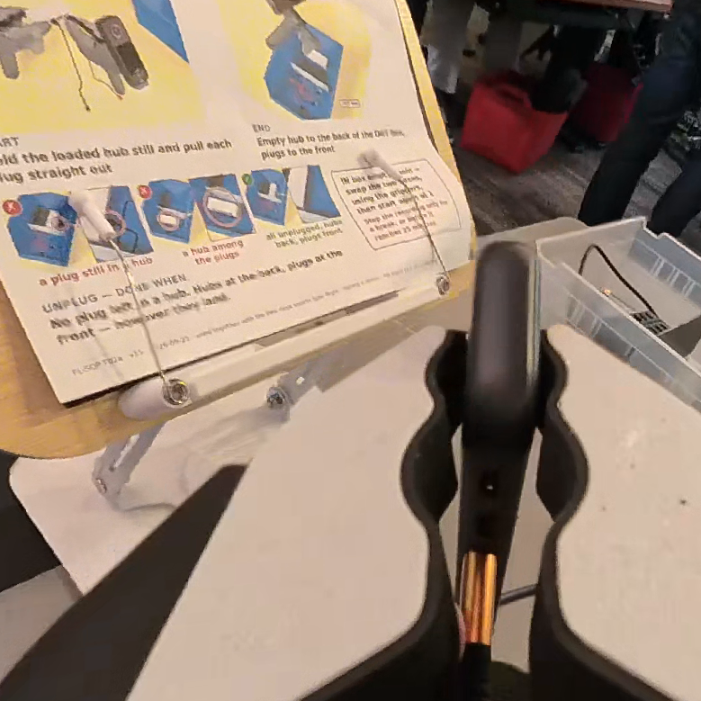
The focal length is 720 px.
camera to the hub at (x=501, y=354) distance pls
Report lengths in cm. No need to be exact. The distance from the camera to the hub at (x=501, y=354) is 11 centimeters.
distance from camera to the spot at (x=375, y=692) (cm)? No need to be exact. The spot at (x=375, y=692) is at a depth of 7 centimeters.
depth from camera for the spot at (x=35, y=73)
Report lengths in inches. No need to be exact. Looking through the camera, the spot at (x=35, y=73) is about 14 inches away.
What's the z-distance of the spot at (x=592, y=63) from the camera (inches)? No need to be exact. Measured from the camera, the spot at (x=592, y=63) is 135 inches away.
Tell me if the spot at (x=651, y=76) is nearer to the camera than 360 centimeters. Yes
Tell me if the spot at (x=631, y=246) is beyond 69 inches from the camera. No
